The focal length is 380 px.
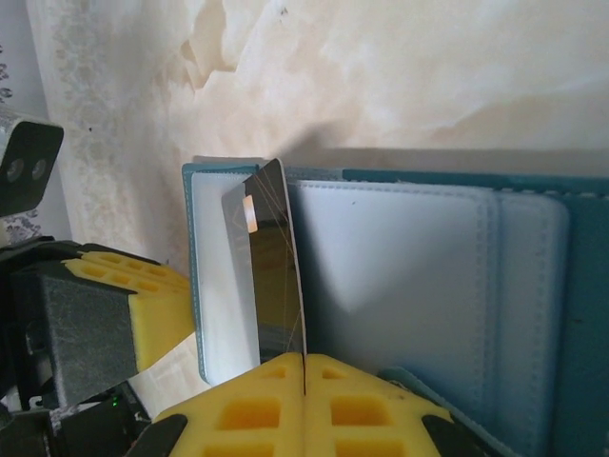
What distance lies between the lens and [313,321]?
0.106m

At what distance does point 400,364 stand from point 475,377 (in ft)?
0.057

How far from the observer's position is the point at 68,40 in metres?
0.332

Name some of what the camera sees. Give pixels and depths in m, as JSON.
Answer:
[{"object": "dark card", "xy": [276, 267], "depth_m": 0.108}]

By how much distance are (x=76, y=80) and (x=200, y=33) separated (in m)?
0.262

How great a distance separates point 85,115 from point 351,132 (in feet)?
1.084

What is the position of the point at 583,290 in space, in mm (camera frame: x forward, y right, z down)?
(55, 42, 9)

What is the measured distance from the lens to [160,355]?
6.49 inches

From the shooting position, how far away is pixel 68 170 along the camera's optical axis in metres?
0.479

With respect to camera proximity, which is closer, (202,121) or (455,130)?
(455,130)

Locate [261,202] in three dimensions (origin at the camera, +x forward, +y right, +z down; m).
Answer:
(0.111, -0.013, -0.009)

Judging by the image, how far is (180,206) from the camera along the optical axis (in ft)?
0.621

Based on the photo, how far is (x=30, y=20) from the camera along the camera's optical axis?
1.646ft

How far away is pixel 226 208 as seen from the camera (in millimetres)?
135

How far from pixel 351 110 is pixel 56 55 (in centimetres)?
44.0

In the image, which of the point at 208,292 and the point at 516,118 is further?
the point at 208,292

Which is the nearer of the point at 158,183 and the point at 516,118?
the point at 516,118

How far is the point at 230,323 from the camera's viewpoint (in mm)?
146
